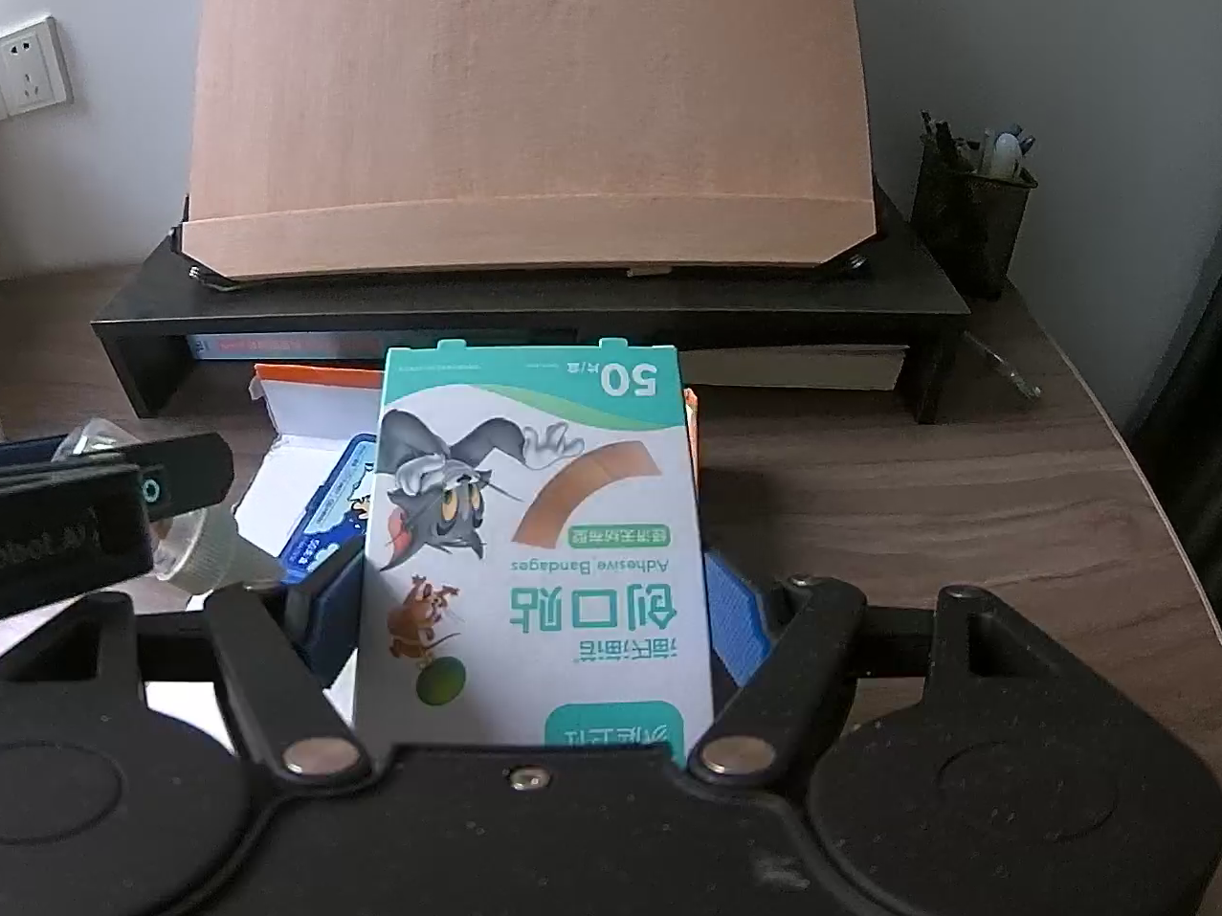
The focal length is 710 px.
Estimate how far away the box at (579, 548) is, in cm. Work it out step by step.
True span: about 6.2 cm
Endpoints: (367, 545), (701, 551)
Apparent span = sqrt((701 - 367)^2 + (551 - 545)^2) = 334 px
Depth = focal length * true span / apparent span = 710 * 6.2 / 334 = 13.2 cm
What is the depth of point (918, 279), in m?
0.343
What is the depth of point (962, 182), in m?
0.412
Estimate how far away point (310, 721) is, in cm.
6.2
